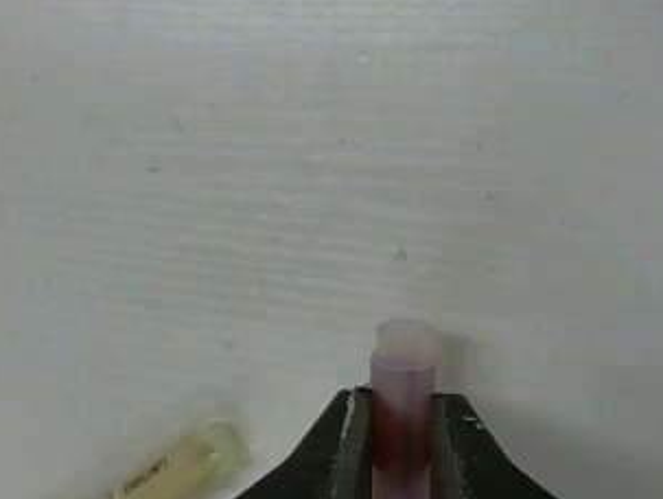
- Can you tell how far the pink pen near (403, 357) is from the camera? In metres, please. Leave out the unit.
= 0.151
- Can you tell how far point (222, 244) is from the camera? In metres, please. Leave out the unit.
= 0.172
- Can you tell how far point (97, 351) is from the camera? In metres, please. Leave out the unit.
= 0.181
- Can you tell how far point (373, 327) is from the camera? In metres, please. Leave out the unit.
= 0.167
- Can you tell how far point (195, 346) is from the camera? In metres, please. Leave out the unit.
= 0.176
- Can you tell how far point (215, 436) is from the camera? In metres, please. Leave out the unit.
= 0.174
